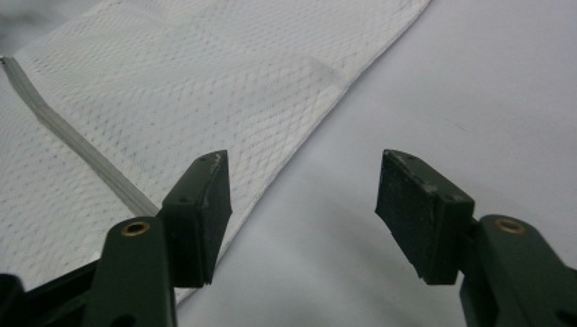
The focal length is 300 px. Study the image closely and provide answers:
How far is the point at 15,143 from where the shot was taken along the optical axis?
22.8 centimetres

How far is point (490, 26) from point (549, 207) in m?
0.118

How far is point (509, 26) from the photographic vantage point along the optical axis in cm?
17.6

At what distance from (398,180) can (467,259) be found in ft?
0.091

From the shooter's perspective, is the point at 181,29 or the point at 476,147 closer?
the point at 476,147

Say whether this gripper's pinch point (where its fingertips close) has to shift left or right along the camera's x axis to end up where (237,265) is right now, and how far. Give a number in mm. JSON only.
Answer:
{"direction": "left", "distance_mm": 33}

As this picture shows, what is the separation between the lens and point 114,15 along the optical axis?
0.987 ft

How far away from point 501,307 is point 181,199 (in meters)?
0.069

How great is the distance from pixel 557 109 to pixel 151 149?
22.5 centimetres

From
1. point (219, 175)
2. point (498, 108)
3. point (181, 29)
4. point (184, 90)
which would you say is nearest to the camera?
point (219, 175)

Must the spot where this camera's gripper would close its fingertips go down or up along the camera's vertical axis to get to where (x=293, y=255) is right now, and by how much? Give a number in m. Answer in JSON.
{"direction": "down", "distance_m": 0.036}

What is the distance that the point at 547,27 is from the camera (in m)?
0.169

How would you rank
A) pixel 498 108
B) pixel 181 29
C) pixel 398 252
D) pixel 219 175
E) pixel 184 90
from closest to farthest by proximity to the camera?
pixel 219 175 → pixel 398 252 → pixel 498 108 → pixel 184 90 → pixel 181 29

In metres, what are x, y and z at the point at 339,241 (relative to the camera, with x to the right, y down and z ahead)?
(0.023, 0.036, 0.135)

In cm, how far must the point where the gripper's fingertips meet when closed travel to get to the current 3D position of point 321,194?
3.9

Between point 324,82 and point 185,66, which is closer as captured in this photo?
point 324,82

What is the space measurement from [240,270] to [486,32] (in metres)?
0.197

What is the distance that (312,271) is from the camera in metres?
0.131

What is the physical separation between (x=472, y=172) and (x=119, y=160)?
20.4 centimetres

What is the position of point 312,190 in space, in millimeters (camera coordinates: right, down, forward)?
(12, 14, 151)

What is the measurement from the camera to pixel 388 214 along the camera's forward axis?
96 mm

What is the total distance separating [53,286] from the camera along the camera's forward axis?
0.063 metres

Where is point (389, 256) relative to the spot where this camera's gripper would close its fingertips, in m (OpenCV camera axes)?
(0.035, 0.033, 0.014)

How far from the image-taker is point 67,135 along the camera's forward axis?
21.9 cm

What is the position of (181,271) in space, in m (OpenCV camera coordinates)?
(-0.027, 0.027, 0.073)

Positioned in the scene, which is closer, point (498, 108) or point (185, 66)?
point (498, 108)

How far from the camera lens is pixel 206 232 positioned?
0.237 ft
